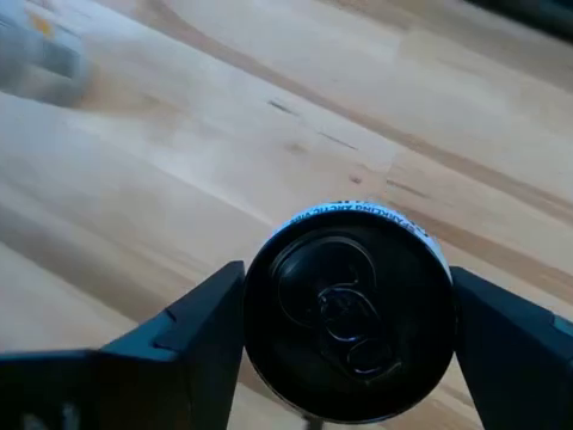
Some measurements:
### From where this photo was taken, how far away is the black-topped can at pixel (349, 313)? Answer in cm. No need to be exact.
About 10 cm.

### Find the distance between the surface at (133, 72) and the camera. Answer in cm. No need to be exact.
About 29 cm.

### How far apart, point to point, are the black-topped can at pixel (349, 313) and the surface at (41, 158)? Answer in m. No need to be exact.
About 0.31 m.

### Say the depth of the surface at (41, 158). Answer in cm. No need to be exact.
About 32 cm.

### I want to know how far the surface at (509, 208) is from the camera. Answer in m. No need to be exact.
About 0.24 m.

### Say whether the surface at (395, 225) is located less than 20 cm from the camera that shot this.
Yes.

